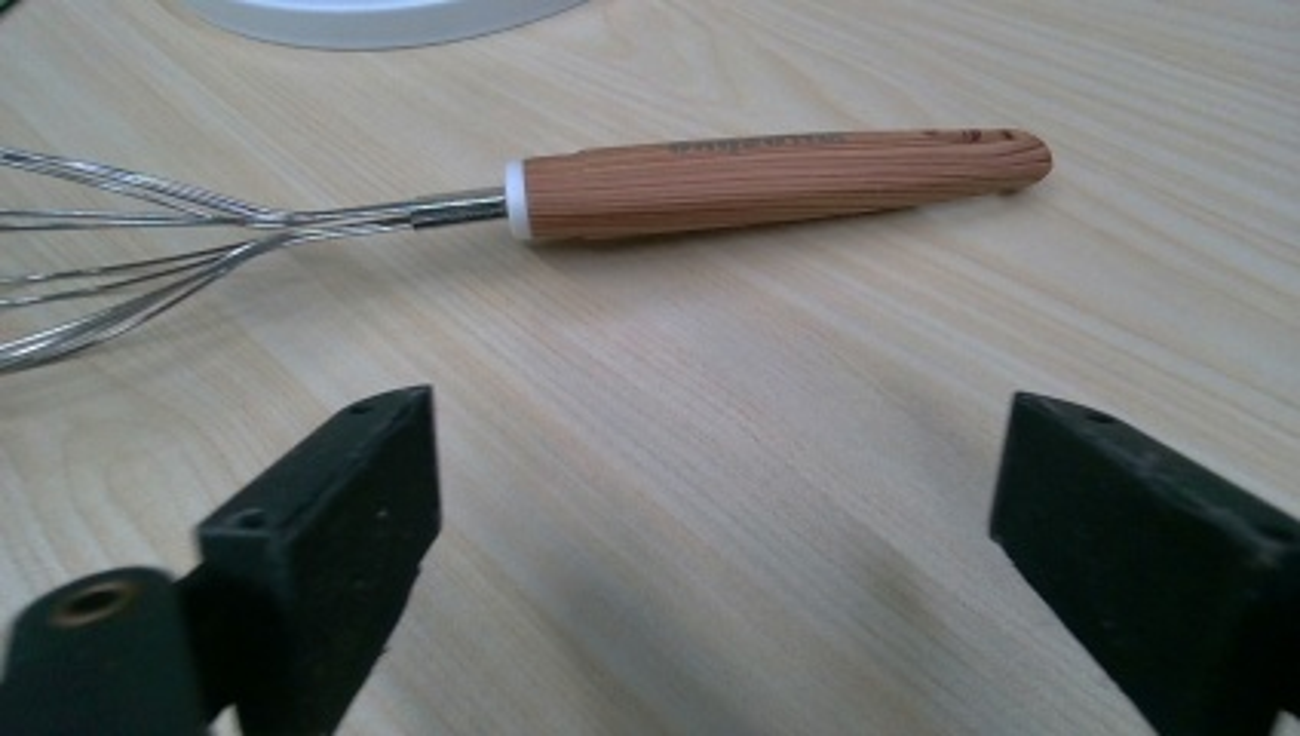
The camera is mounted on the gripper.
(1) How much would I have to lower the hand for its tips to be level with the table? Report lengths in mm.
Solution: 20
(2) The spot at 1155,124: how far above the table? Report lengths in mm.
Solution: 0
